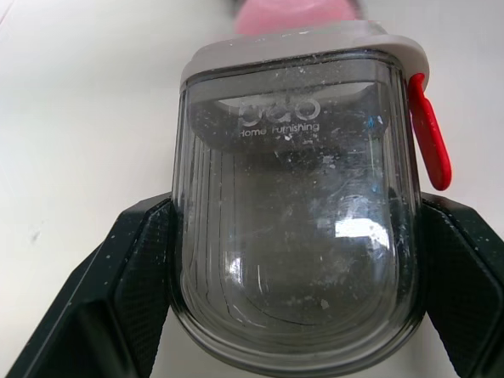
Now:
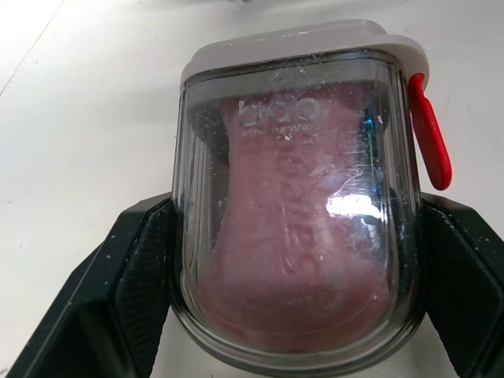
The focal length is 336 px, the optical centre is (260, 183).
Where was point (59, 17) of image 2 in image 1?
out of view
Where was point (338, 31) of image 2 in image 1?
moved
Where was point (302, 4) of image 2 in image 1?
out of view
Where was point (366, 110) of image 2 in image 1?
moved
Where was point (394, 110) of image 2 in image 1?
on the gripper
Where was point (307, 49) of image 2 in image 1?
moved
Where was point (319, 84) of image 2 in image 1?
moved
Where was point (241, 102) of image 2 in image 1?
moved
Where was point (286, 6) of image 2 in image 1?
out of view
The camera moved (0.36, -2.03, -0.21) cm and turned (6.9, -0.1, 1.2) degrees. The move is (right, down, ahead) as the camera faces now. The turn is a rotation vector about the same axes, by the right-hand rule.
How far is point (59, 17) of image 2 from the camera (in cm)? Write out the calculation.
In image 1: out of view, so can't triangulate
Estimated depth ≈ 25.9 cm
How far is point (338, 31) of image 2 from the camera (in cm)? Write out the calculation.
In image 1: it moved, so can't triangulate
Estimated depth ≈ 8.5 cm
